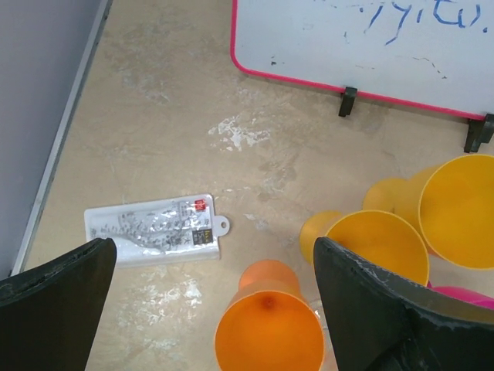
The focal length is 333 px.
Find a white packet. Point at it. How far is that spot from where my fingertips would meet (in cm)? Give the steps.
Where the fingertips would meet: pixel (213, 245), depth ≈ 14.8 cm
White packet: pixel (153, 229), depth ≈ 42.7 cm
Ahead = object depth - fingertip depth = 42.7 - 14.8 = 27.9 cm
Right of the fingertips ≈ -9.1 cm
Down from the fingertips ≈ 2.8 cm
Straight-line distance = sqrt(ahead^2 + right^2 + down^2) = sqrt(27.9^2 + (-9.1)^2 + 2.8^2) = 29.5 cm
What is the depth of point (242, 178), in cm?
42.1
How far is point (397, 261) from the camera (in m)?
0.277
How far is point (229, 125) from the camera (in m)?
0.426
